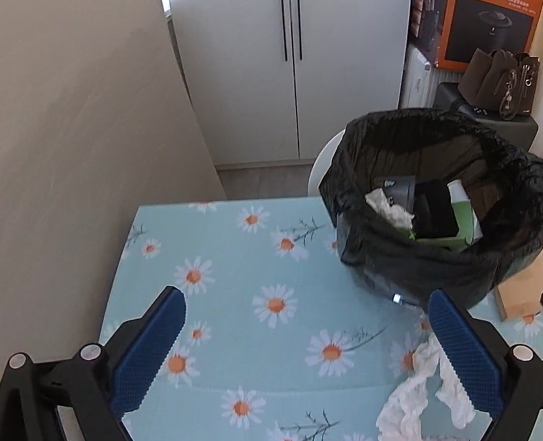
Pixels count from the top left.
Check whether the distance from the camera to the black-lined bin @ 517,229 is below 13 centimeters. No
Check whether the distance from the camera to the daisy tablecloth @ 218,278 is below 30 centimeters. No
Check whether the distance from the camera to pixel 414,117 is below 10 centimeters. No
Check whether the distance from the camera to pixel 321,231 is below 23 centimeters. No
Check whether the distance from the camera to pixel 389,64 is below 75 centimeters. No
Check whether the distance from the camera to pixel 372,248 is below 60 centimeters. Yes
